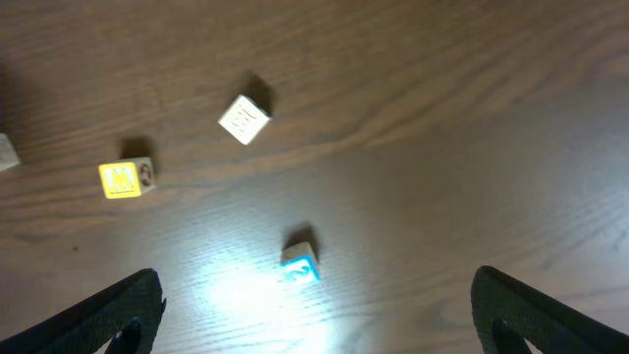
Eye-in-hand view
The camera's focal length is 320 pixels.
Along the camera's viewing axis, pixel (121,165) is 27 cm out.
Of the two, pixel (44,95) and pixel (248,332), the one nearest the camera is pixel (44,95).
From where the picture was taken, pixel (310,127) is about 30 cm away.
Along the camera's viewing axis, pixel (543,145) is 31 cm out.
Pixel (95,158) has a depth from the camera of 30 cm.
From the lens, pixel (440,264) is about 33 cm away.
